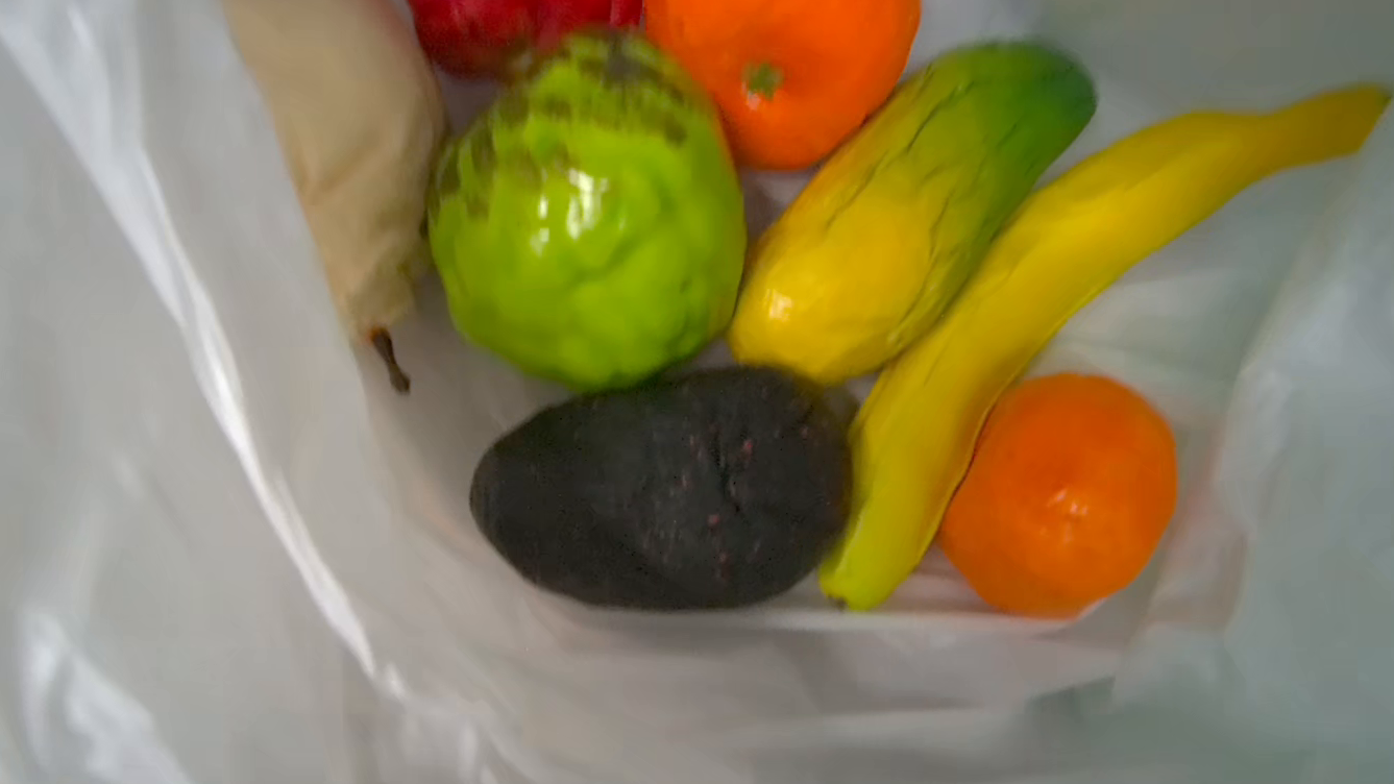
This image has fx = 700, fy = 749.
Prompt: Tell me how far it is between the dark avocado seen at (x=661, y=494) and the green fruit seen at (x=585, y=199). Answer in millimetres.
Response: 55 millimetres

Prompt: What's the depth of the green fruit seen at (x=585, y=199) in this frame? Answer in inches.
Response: 5.1 inches

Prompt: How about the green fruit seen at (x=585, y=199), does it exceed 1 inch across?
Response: yes

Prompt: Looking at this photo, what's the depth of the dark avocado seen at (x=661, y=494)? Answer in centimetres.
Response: 14.1 centimetres

